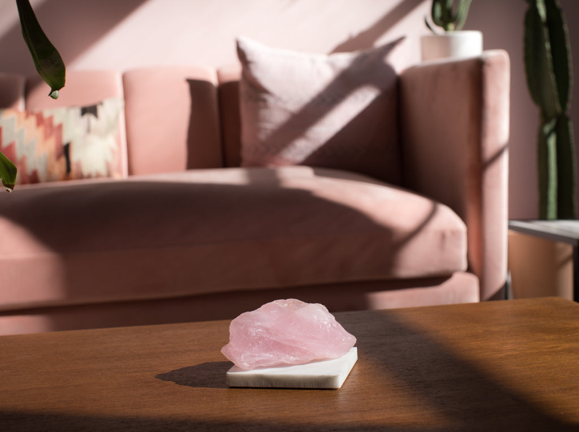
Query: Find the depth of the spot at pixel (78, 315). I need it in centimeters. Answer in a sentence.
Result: The depth of the spot at pixel (78, 315) is 153 cm.
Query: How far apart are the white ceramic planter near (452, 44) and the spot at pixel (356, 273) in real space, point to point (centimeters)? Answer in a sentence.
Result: The 3D distance between the white ceramic planter near (452, 44) and the spot at pixel (356, 273) comes to 93 cm.
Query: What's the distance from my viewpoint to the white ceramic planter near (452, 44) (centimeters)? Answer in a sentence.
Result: The white ceramic planter near (452, 44) has a depth from the camera of 224 cm.
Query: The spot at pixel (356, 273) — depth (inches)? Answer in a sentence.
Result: Along the camera's viewing axis, the spot at pixel (356, 273) is 61 in out.
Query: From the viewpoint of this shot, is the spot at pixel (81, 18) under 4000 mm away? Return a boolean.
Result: true
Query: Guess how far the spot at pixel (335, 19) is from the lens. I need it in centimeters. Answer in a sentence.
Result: The camera is separated from the spot at pixel (335, 19) by 251 cm.
